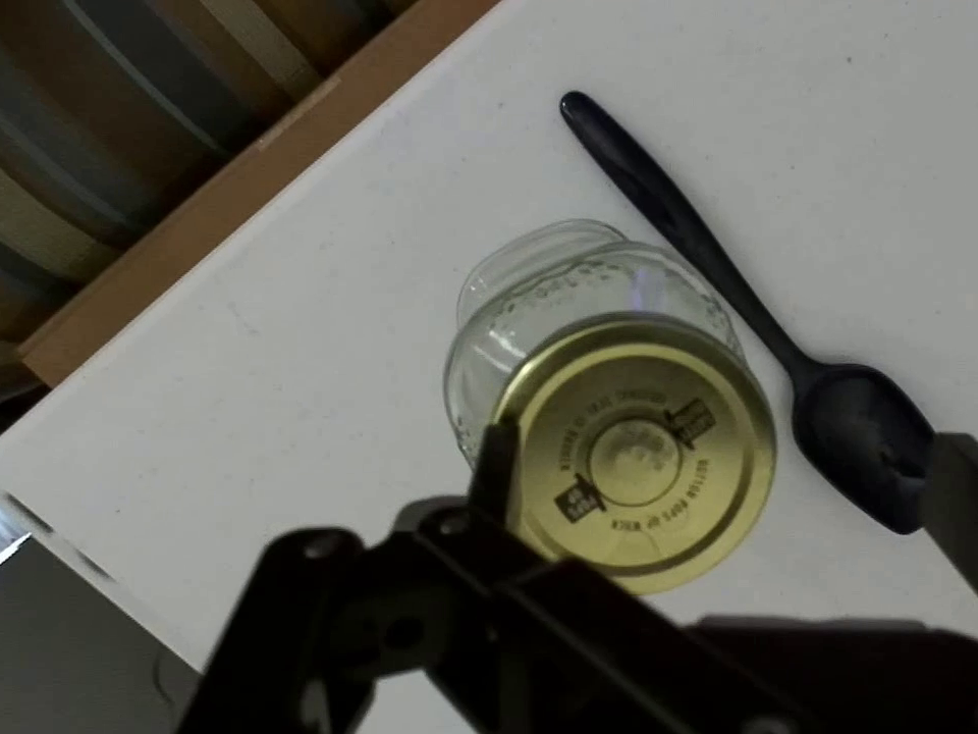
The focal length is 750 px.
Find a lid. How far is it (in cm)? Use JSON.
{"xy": [634, 404], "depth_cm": 16.6}
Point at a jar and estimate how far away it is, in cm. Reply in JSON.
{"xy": [597, 358], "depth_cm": 16.2}
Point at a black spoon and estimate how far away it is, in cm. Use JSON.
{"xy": [864, 434], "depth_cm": 33.7}
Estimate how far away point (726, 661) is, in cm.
7.8
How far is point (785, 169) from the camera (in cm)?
32.8
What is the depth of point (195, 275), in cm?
31.7
